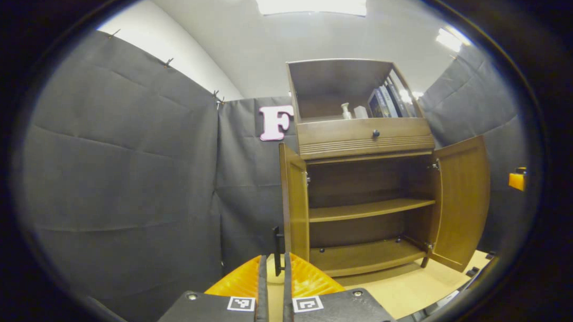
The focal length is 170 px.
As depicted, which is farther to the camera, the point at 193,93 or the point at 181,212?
the point at 193,93

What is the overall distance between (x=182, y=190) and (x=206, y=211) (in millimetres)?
110

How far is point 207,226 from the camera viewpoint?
44.1cm

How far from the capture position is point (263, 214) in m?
0.520

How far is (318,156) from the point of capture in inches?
10.50

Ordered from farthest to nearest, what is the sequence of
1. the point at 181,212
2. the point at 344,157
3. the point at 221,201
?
the point at 221,201 > the point at 181,212 > the point at 344,157

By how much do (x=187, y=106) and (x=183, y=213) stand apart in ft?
1.298

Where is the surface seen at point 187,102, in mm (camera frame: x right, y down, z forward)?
(-335, -236, 478)

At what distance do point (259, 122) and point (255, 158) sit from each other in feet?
0.543

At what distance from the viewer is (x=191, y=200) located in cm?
41.9

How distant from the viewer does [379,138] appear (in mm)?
262

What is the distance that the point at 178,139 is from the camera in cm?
41.8

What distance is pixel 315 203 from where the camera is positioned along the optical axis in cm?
39.9

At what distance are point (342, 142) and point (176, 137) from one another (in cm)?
43.9

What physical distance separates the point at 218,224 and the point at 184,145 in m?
0.311

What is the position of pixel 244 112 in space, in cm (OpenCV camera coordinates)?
(-16.4, -22.1, 63.2)

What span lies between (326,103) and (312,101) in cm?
4.1

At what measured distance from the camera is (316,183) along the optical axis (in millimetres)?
406

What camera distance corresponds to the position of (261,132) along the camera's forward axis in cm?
61.1

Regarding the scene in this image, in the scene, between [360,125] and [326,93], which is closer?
[360,125]

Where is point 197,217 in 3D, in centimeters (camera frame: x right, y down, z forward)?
(-25.8, 18.7, 41.9)

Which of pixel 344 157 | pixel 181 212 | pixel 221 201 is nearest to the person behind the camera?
pixel 344 157

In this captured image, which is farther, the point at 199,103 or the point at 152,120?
the point at 199,103
